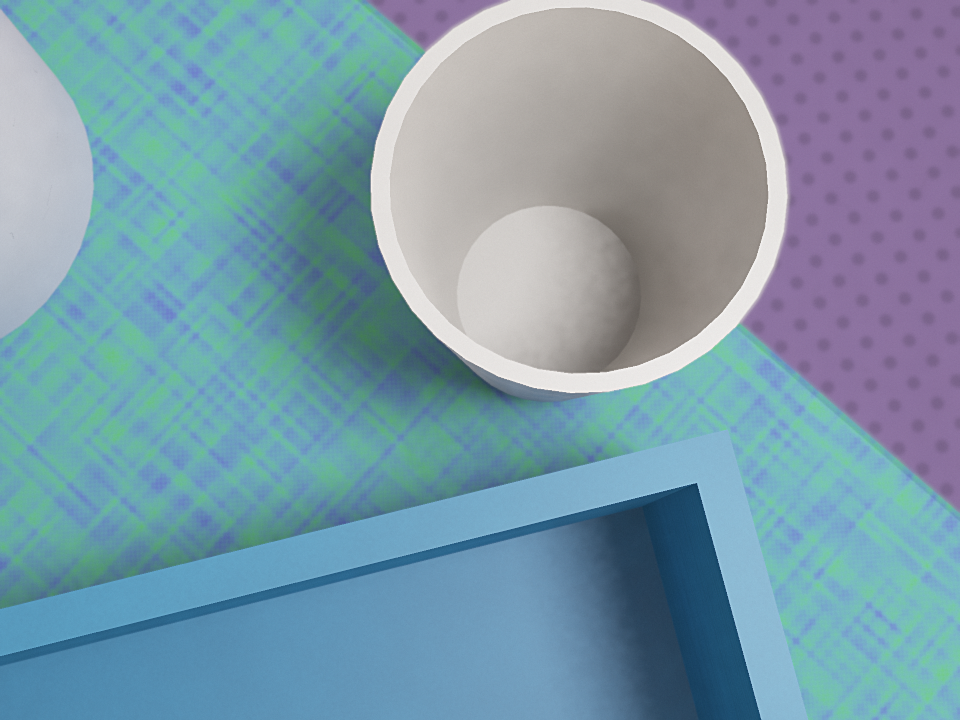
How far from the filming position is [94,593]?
8.61 inches

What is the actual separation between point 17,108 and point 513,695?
0.504 feet

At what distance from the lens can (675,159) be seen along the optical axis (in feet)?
0.833

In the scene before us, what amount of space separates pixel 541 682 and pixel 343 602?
0.045m

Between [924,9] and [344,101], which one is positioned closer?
[344,101]

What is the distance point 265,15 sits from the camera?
1.028 ft

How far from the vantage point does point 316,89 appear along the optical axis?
1.019ft

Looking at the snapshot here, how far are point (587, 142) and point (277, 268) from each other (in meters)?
0.078

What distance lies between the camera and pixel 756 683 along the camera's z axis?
21.7 centimetres

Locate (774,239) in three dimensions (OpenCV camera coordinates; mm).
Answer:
(47, -19, 216)

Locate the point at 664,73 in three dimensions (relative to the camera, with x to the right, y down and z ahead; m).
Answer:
(0.032, -0.049, 0.233)

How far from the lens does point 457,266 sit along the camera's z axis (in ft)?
0.969

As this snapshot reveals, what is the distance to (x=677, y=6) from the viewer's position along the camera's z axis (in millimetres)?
1115

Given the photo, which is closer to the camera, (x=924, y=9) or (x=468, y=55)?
(x=468, y=55)

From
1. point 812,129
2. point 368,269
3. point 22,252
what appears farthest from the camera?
point 812,129

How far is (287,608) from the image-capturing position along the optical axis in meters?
0.289
